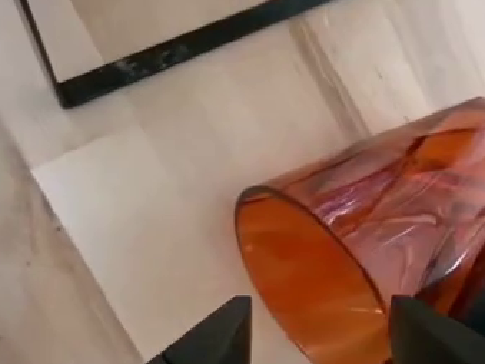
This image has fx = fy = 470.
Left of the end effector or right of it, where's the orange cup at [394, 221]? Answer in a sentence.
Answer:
To bring the tool in line with the orange cup at [394, 221], nudge it right.
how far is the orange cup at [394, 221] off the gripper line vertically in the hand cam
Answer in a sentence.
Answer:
Viewed through the wrist-mounted camera, the orange cup at [394, 221] is displaced vertically from the gripper's boresight by 7 mm up.
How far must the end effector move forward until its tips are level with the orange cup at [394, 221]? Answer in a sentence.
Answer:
Measured along the approach axis, the fingertips are short of the orange cup at [394, 221] by 47 mm.
